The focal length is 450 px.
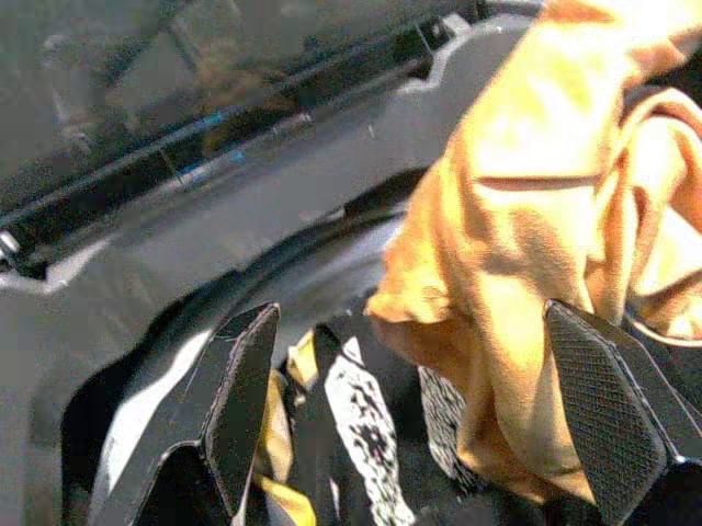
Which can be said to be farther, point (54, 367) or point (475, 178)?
point (54, 367)

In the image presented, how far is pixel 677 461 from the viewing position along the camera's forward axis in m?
0.064

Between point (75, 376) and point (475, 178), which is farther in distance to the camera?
point (75, 376)

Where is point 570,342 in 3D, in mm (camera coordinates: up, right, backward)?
(-17, 46, -95)

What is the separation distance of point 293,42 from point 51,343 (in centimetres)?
24.8

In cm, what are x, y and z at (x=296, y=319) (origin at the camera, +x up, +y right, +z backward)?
(-5.1, -5.2, -40.1)

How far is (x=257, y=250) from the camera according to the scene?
35.1 cm

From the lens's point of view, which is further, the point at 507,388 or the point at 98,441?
the point at 98,441

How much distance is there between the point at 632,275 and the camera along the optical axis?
0.120 m

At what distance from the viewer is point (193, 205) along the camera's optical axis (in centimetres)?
30.3

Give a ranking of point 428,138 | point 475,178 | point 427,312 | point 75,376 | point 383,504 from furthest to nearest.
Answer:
point 428,138 → point 75,376 → point 383,504 → point 427,312 → point 475,178

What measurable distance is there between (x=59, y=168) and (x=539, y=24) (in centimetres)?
27.4

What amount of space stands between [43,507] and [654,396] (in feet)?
0.996

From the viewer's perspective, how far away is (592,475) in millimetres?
84

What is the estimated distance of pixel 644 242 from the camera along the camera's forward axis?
0.115m

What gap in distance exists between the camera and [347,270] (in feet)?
1.319

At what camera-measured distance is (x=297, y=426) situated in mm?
300

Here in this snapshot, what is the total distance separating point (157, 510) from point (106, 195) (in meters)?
0.268

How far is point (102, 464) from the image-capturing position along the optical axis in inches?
11.33

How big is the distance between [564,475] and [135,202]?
27.9 centimetres

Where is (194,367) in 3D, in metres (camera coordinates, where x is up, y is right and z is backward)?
(-0.019, -0.028, -0.079)

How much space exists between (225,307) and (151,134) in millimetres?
141

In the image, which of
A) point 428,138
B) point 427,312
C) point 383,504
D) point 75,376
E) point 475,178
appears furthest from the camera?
point 428,138
